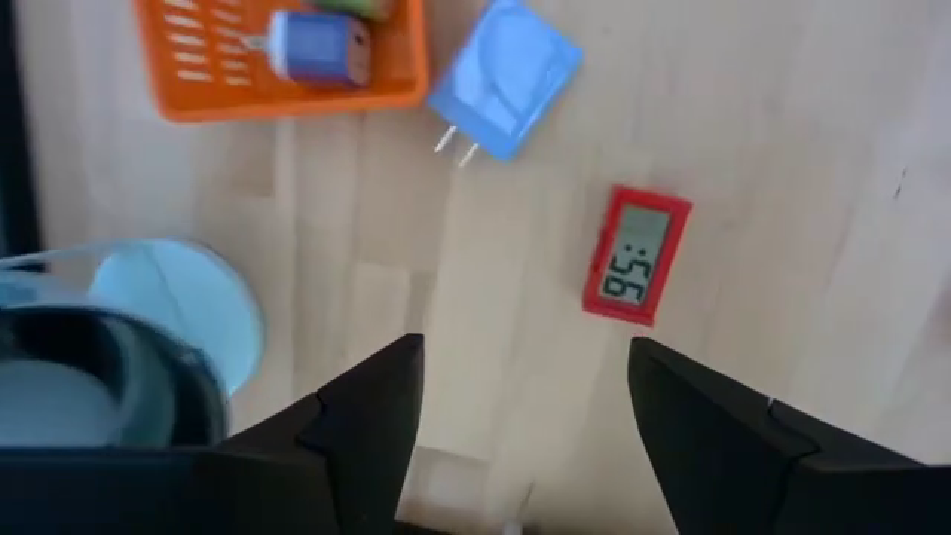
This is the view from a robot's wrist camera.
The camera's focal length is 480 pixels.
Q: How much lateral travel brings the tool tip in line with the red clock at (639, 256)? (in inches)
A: 2.5 in right
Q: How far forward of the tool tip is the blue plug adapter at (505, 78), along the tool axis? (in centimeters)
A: 11.8 cm
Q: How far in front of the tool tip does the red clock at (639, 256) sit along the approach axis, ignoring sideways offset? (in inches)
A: 4.6 in
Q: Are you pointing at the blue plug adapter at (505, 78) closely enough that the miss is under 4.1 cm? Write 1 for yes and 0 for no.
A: 0
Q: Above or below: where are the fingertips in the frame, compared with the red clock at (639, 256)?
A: below
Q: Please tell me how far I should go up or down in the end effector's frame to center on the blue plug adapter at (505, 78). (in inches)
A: 2.5 in up
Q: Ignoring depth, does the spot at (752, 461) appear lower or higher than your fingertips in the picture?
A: lower
